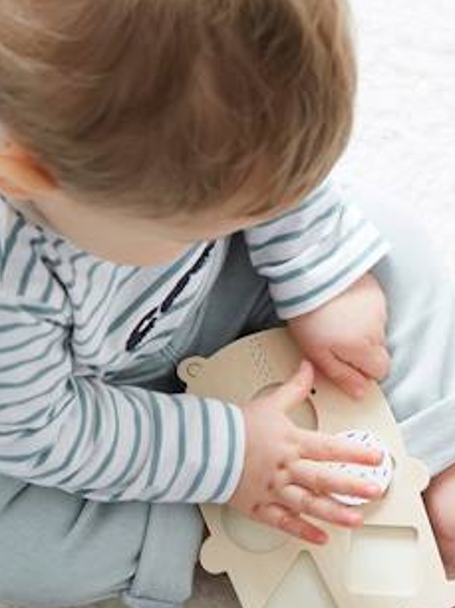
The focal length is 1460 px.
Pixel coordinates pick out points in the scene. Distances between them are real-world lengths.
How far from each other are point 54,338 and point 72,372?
0.06 metres

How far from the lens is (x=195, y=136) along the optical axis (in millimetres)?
593

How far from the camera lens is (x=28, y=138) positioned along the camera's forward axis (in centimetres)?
62

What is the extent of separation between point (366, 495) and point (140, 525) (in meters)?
0.14

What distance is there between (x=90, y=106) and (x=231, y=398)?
376mm

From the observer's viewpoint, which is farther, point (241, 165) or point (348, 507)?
point (348, 507)

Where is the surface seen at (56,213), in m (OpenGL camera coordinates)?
(-0.08, 0.04, -0.70)

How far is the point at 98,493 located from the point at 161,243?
0.23 meters

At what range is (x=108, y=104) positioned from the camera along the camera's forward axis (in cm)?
59

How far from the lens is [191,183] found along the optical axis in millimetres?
613

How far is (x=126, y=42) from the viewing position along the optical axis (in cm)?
57

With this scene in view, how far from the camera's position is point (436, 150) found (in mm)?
1089

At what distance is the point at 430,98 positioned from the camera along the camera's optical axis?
110 cm

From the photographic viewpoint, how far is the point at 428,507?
0.95 meters

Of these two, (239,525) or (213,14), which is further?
(239,525)

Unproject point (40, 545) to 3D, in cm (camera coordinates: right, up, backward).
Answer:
(-12, -15, -90)

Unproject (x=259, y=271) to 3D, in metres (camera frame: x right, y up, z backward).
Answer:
(0.02, 0.02, -0.93)

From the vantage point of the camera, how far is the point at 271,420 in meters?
0.89

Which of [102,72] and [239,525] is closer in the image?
[102,72]

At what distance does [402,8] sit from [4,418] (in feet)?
1.69

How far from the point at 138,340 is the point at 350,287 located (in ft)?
0.47
